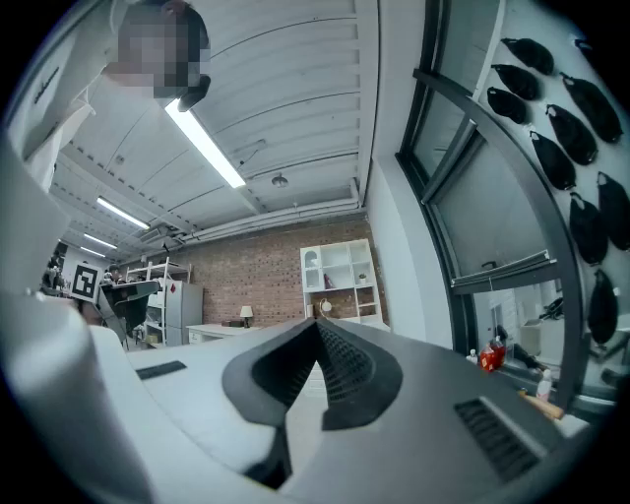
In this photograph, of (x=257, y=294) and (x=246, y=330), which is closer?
(x=246, y=330)

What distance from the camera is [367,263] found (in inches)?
80.81

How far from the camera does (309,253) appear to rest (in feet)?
7.102

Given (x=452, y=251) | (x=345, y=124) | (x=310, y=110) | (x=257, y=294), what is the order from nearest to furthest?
(x=452, y=251)
(x=310, y=110)
(x=345, y=124)
(x=257, y=294)

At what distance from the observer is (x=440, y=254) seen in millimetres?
1046

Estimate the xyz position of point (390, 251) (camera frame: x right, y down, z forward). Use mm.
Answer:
(825, 66, 1641)

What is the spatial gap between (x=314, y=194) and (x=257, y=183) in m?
0.980

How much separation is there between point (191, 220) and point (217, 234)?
2.918ft

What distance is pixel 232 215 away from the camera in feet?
9.144

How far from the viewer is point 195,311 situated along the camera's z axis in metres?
2.232

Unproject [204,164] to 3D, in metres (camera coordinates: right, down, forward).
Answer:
(-1.590, -1.115, 1.582)

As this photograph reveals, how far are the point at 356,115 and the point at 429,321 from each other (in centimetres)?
209.8

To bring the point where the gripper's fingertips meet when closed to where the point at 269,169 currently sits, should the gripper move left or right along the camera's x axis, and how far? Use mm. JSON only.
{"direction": "left", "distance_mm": 713}

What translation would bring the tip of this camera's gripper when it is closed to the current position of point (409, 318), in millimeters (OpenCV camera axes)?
(868, 642, 1102)

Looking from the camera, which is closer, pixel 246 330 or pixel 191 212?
pixel 246 330

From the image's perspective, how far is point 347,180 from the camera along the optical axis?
2.293 metres

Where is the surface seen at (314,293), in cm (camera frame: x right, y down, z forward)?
(-8.4, 75.4, 226.2)

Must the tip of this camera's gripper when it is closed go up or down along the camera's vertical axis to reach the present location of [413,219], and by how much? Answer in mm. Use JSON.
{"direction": "up", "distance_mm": 300}

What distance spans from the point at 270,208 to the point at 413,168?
2.464 meters

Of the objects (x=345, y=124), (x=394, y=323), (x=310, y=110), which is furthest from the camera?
(x=394, y=323)

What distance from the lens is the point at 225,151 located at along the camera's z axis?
1.482 meters

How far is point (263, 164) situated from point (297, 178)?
554mm

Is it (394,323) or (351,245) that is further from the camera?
(351,245)

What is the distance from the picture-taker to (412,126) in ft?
3.548

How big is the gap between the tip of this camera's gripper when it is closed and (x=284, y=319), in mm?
2456

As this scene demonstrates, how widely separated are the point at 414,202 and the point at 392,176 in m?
0.370

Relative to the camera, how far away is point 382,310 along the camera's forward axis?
6.587 ft
